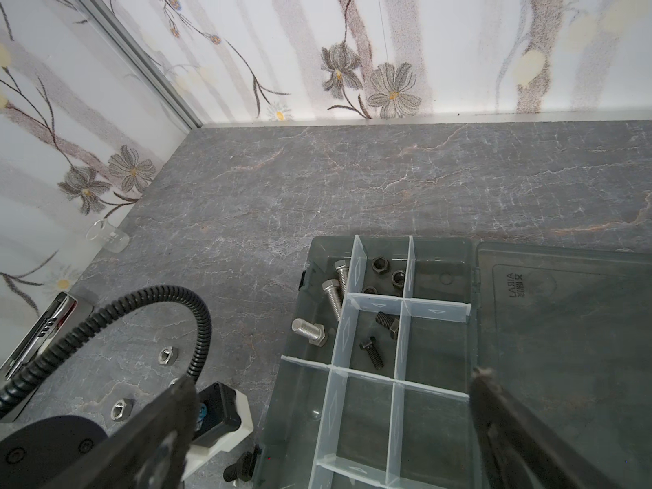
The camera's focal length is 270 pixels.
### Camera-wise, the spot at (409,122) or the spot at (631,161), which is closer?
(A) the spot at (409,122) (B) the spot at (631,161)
(B)

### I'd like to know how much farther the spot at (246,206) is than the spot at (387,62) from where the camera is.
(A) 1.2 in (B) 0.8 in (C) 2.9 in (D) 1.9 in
(C)

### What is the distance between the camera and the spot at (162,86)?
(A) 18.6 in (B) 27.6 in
(B)

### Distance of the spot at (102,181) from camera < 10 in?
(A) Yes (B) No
(B)

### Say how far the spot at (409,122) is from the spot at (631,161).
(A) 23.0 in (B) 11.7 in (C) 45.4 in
(B)

